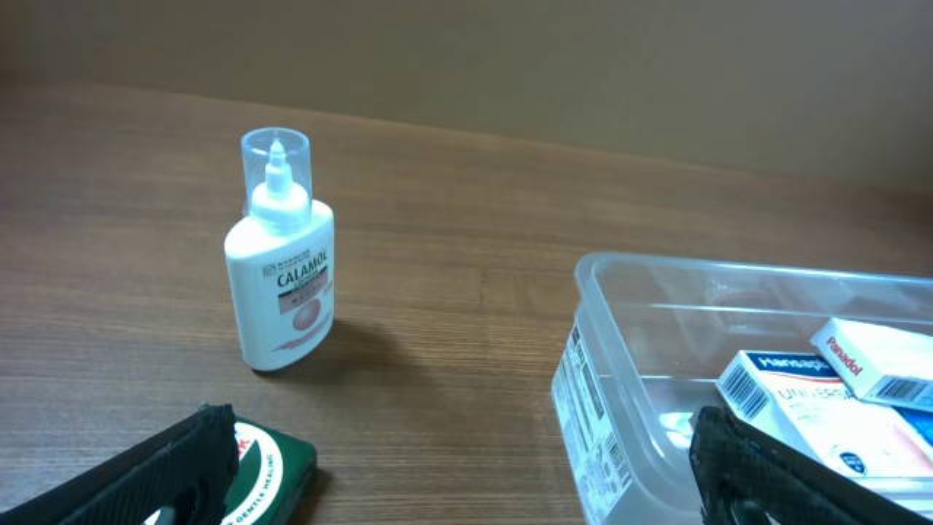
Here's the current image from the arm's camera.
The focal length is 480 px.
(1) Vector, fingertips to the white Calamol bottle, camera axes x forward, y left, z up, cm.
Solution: 13.4, 8.9, 4.4
